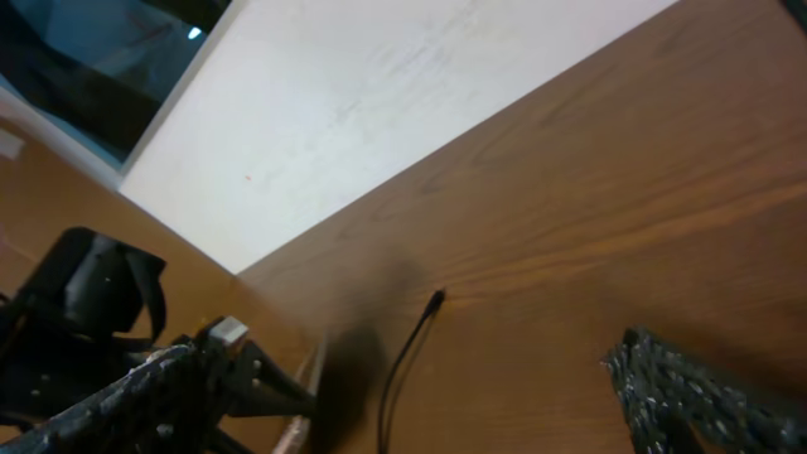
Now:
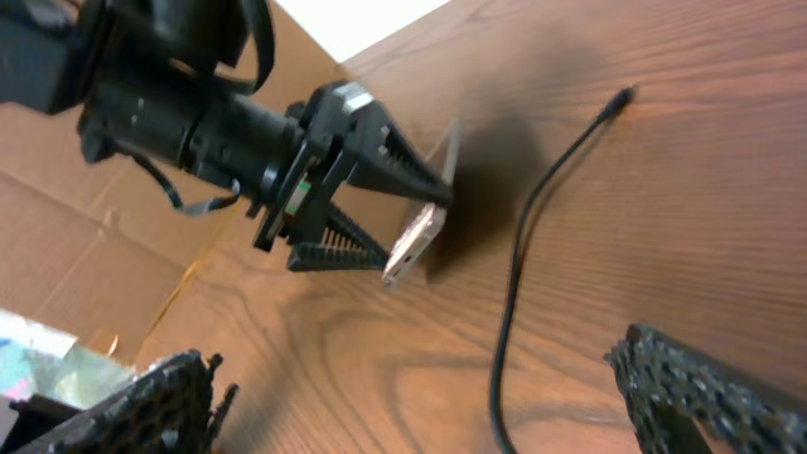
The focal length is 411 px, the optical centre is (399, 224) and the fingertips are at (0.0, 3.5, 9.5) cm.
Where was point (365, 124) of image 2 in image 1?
[241, 360]
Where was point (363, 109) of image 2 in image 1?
[240, 346]
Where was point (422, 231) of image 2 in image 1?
[291, 440]
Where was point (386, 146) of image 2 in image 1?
[259, 378]
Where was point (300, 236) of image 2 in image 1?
out of view
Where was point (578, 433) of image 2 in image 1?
out of view
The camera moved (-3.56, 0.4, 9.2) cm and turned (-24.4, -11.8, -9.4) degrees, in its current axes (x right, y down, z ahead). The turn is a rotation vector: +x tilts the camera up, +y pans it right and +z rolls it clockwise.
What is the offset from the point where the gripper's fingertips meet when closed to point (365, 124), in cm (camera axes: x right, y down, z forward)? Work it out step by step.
In image 1: (241, 360)
Lens distortion: small
Corrected for the turn = (241, 360) rotated by (24.4, 11.8, 9.4) degrees = (332, 160)
Parallax in y = 160 - 124 = 36 px
Pixels from centre = 160 - 224 = -64 px
Depth = (focal length * move down - pixels from centre * move ahead) / parallax = (411 * 0.4 - (-64) * 9.2) / 36 = (164.4 - (-588.8)) / 36 = 753.2 / 36 = 20.9 cm
Right of the camera = (x - centre x) * depth / focal length = (365 - 399) * 20.9 / 411 = -1.7 cm
Down from the camera = (y - centre y) * depth / focal length = (124 - 224) * 20.9 / 411 = -5.1 cm
Offset = (right, down, depth) - fingertips = (-1.7, -5.1, 20.9) - (0.0, 3.5, 9.5) = (-1.7, -8.6, 11.4) cm
Between the fingers? no
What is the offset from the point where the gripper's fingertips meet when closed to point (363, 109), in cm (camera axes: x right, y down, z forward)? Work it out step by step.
In image 1: (240, 346)
Lens distortion: small
Corrected for the turn = (240, 346) rotated by (24.4, 11.8, 9.4) degrees = (332, 147)
Parallax in y = 147 - 109 = 38 px
Pixels from centre = 147 - 224 = -77 px
Depth = (focal length * move down - pixels from centre * move ahead) / parallax = (411 * 0.4 - (-77) * 9.2) / 38 = (164.4 - (-708.4)) / 38 = 872.8 / 38 = 23.0 cm
Right of the camera = (x - centre x) * depth / focal length = (363 - 399) * 23.0 / 411 = -2.0 cm
Down from the camera = (y - centre y) * depth / focal length = (109 - 224) * 23.0 / 411 = -6.4 cm
Offset = (right, down, depth) - fingertips = (-2.0, -6.4, 23.0) - (0.0, 3.5, 9.5) = (-2.0, -9.9, 13.5) cm
Between the fingers? no
